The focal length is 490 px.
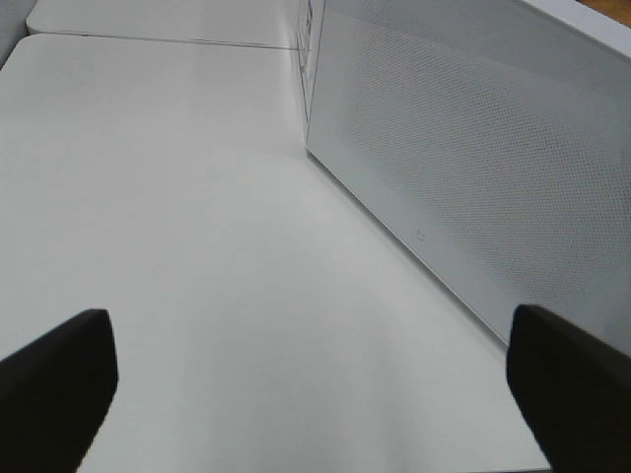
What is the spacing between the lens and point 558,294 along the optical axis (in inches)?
13.22

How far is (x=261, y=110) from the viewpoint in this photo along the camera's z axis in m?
0.589

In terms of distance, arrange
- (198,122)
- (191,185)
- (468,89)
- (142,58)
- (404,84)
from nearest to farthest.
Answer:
(468,89) < (404,84) < (191,185) < (198,122) < (142,58)

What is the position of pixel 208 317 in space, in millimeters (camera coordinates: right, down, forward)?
(-86, 84, 397)

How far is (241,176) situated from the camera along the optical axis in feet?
1.676

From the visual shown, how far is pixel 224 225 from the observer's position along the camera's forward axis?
0.464 m

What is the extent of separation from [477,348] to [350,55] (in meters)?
0.268

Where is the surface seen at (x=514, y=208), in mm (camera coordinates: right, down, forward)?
(139, -5, 340)

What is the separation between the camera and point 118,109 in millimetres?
565

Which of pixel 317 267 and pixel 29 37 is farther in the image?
pixel 29 37

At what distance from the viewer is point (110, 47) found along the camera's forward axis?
0.649m

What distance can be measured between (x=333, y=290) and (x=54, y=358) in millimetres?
342

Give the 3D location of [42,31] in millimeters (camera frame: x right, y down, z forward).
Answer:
(-363, -247, 658)

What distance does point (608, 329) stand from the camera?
0.312 meters

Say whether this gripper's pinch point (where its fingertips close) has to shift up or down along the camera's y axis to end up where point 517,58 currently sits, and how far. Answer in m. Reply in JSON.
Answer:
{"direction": "up", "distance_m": 0.126}

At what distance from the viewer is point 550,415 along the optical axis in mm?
104

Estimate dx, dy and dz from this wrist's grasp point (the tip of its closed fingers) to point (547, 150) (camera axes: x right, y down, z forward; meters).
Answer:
(0.144, -0.072, 0.181)

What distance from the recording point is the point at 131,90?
0.591 metres

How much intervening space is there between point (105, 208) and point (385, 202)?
265 millimetres

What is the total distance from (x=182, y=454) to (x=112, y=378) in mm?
243

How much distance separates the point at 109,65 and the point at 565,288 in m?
0.569

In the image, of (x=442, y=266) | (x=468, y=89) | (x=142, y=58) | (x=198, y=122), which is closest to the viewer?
(x=468, y=89)

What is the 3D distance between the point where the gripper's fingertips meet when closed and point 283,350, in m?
0.276

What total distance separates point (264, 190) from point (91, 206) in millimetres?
165

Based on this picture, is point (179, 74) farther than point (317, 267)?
Yes

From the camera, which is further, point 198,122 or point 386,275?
point 198,122

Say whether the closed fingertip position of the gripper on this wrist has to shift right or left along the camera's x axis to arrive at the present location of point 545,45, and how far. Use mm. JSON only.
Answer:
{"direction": "right", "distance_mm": 132}
